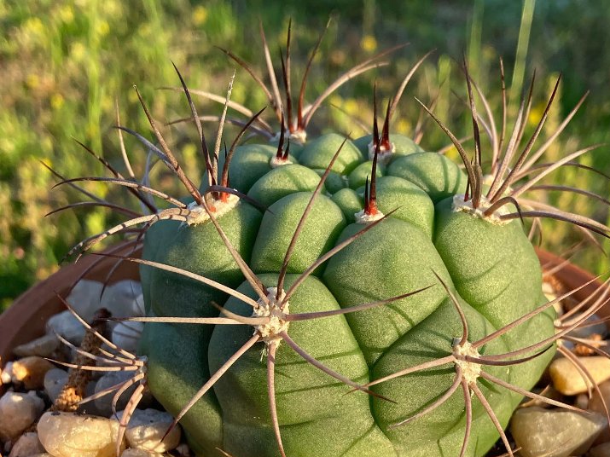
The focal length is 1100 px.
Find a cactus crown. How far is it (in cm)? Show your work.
Position in the image: (345, 292)
Opposite edges: (72, 250), (606, 292)
Span in the image = √((606 - 72)² + (292 - 250)²) = 536 px
Physical span ≈ 11.9 cm
Distance from the camera = focal length · physical span / span in the image = 1100 · 11.9 / 536 = 24.4 cm
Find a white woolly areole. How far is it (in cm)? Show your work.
Position in the image: (274, 316)
Opposite edges: (270, 344), (273, 287)
Span in the image = √((273 - 270)² + (344 - 287)²) = 57 px
Physical span ≈ 1.2 cm
Distance from the camera = focal length · physical span / span in the image = 1100 · 1.2 / 57 = 23.2 cm
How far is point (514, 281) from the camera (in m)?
0.253
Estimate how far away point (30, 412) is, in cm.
28.3
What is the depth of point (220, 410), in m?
0.252
